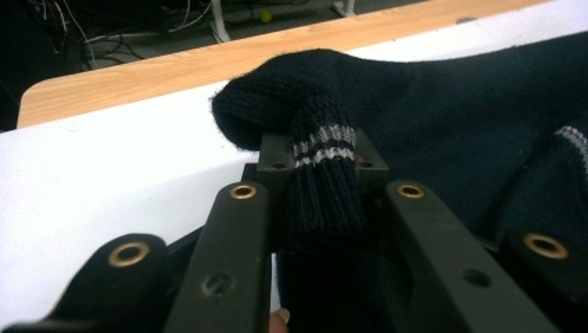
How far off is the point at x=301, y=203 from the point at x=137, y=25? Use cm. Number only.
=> 172.8
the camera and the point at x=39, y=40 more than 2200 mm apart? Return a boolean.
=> false
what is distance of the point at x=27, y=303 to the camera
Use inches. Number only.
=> 6.9
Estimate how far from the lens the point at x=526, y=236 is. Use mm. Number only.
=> 65
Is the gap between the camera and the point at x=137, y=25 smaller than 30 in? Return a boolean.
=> false
